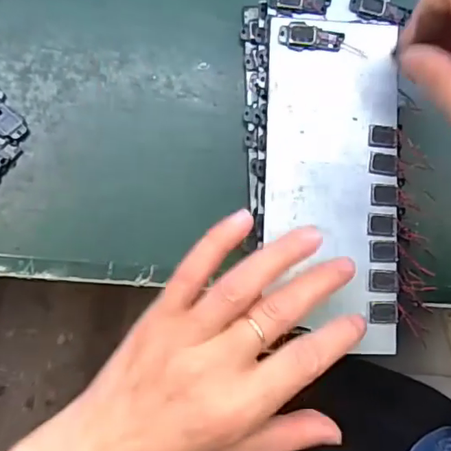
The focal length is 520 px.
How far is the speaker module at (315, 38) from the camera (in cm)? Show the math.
Edges: (278, 34), (343, 39)
Real size: about 4.1 cm
Size in the image = sqrt((343 - 278)^2 + (39 - 34)^2) = 65 px
Distance from the camera = focal length * real size / size in the image = 520 * 4.1 / 65 = 32.8 cm
